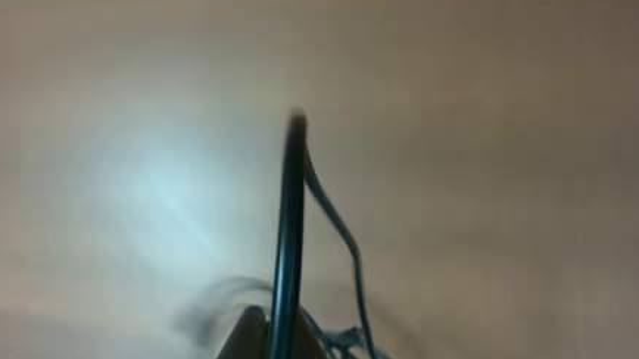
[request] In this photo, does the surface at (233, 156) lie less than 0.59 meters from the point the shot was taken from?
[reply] Yes.
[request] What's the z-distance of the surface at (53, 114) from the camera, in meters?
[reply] 0.540
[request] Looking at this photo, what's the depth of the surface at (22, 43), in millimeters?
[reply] 586
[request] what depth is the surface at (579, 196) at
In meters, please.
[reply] 0.365
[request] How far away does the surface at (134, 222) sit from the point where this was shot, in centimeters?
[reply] 47.2
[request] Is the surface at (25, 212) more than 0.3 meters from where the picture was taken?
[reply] Yes.
